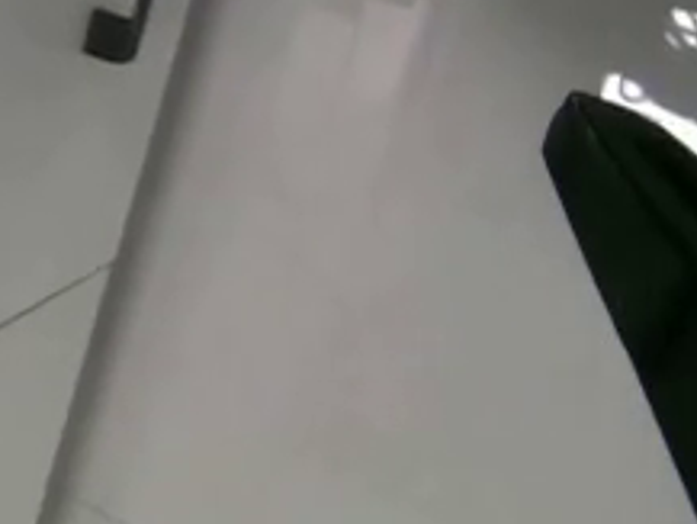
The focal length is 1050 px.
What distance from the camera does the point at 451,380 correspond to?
64.3cm

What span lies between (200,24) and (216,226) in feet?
0.686

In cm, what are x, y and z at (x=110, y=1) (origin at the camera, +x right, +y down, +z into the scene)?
(-8.7, -9.6, 38.3)

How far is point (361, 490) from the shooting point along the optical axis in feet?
2.194

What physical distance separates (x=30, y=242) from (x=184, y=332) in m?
0.294

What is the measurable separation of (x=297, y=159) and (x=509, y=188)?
0.120m

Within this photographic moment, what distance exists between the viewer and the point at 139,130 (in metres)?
0.451

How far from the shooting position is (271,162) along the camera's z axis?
0.648 meters

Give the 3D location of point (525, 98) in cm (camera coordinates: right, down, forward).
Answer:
(9.2, -8.8, 60.7)

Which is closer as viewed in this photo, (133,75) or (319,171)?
(133,75)

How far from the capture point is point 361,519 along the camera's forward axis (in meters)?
0.672

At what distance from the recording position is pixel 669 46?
0.586m

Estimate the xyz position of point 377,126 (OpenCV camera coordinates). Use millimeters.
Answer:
(15, -77, 629)

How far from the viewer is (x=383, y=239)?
63.9 cm

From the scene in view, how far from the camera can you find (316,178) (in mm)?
643

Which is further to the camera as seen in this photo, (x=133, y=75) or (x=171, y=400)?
(x=171, y=400)

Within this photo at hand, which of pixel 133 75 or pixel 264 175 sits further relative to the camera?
pixel 264 175

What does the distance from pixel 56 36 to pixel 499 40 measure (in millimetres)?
310

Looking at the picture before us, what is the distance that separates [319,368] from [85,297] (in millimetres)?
226

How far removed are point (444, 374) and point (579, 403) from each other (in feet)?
0.235

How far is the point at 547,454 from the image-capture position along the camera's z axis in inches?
25.07
